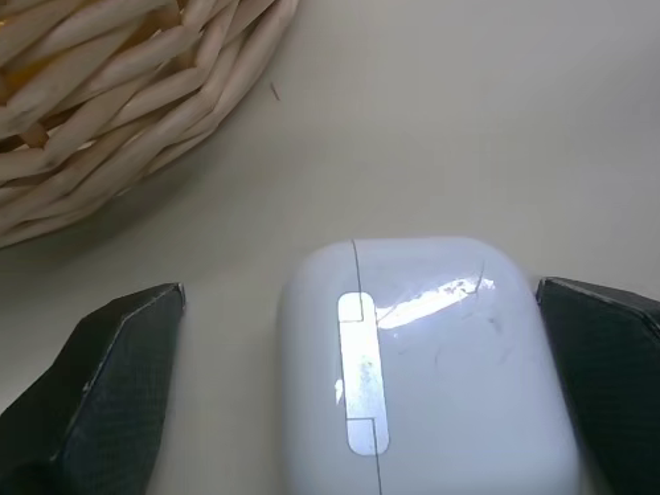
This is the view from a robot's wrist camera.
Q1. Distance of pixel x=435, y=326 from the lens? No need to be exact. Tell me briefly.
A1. Approximately 87 millimeters.

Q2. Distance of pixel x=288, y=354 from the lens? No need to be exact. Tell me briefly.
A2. Approximately 88 millimeters.

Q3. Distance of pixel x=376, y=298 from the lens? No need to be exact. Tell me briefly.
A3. Approximately 89 millimeters.

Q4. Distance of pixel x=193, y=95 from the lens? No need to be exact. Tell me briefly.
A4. Approximately 106 millimeters.

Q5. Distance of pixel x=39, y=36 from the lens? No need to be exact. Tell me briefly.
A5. Approximately 78 millimeters.

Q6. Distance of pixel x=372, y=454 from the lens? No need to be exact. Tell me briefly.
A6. Approximately 75 millimeters.

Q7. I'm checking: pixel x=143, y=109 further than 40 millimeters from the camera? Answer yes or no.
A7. Yes

